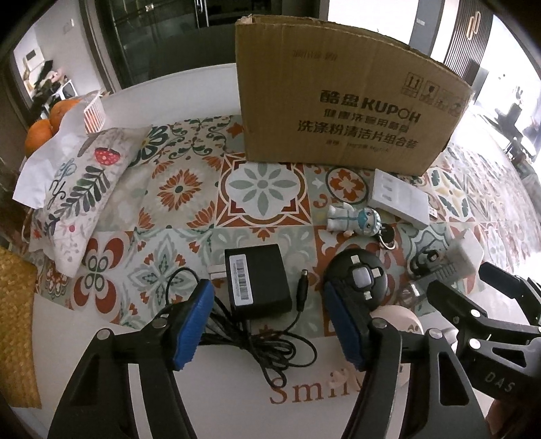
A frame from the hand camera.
Of the patterned tile-print runner and the round black plug adapter, the shallower in depth is the round black plug adapter.
The scene depth at the black power brick is 140 mm.
The black power brick has a width of 41 mm.
The camera's distance to the cardboard box comes out to 144 mm.
